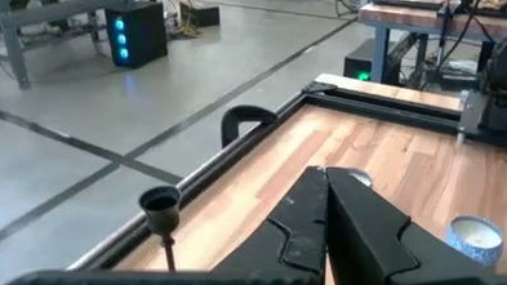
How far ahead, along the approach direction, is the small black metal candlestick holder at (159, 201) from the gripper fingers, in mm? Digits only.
187
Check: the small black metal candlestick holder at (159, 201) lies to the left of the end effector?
yes
